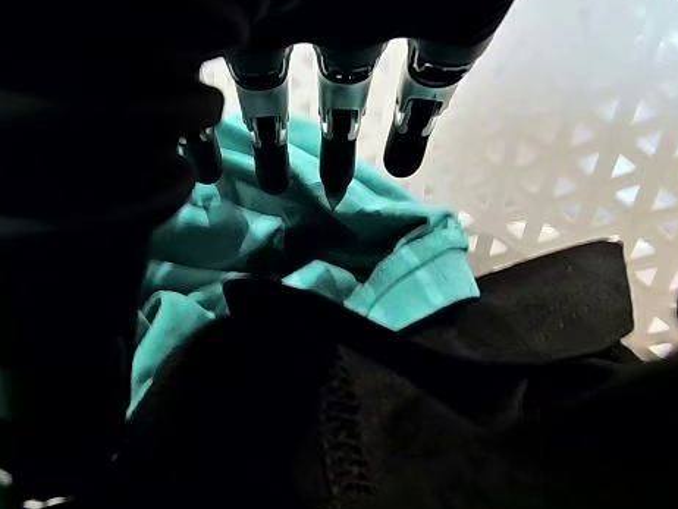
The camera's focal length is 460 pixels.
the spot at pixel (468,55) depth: 0.086 m.
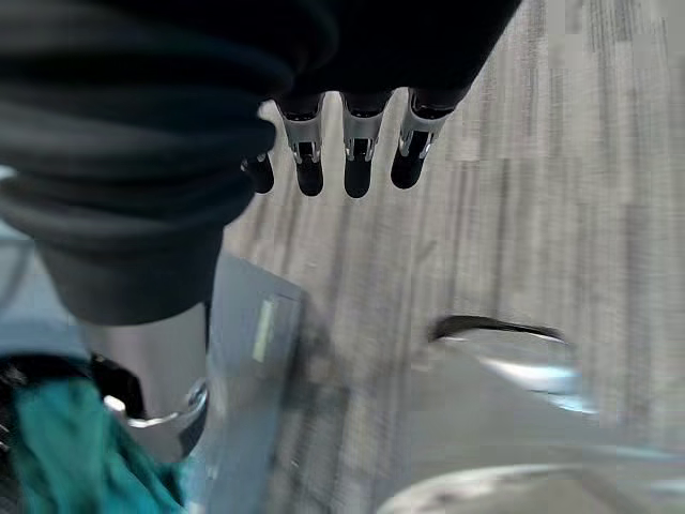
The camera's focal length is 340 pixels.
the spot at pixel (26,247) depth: 0.219 m.
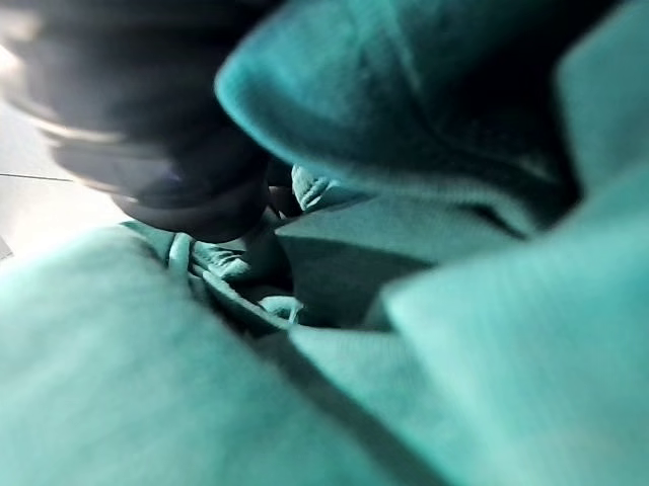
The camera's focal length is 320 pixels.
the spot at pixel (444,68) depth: 0.076 m.
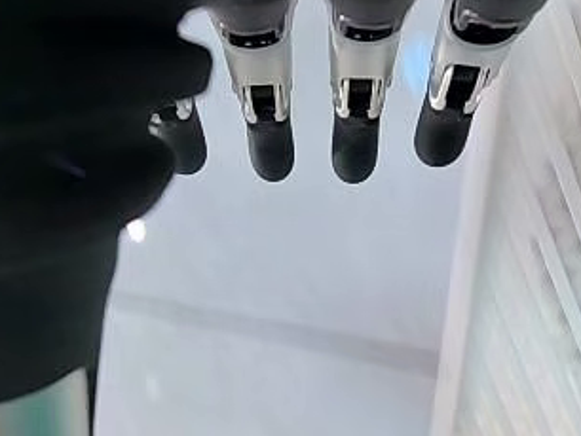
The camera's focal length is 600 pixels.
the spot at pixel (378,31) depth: 0.129 m.
